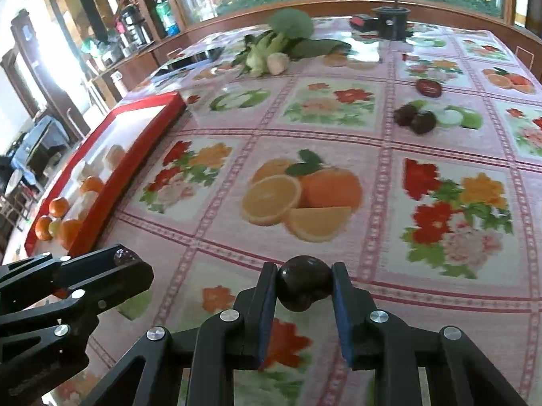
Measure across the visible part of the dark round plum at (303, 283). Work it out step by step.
Physical span ≈ 2.4 cm
Opposite edges: (289, 259), (315, 301)
Span in the image = √((315 − 289)² + (301 − 259)²) = 49 px
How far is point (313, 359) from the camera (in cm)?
11.5
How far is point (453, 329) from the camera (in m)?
0.065
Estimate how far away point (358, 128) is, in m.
0.211
